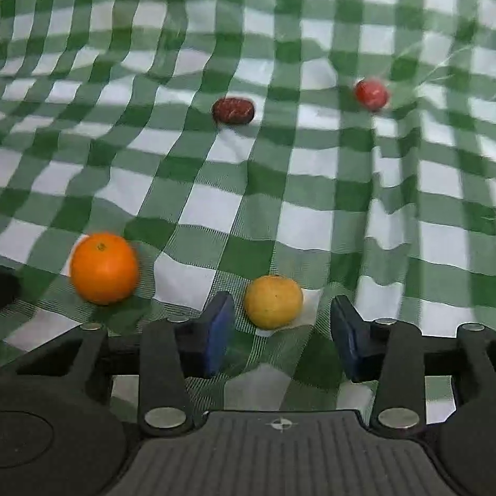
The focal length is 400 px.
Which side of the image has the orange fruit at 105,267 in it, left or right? Left
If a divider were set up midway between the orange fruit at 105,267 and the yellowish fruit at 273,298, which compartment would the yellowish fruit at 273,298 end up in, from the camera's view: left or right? Right
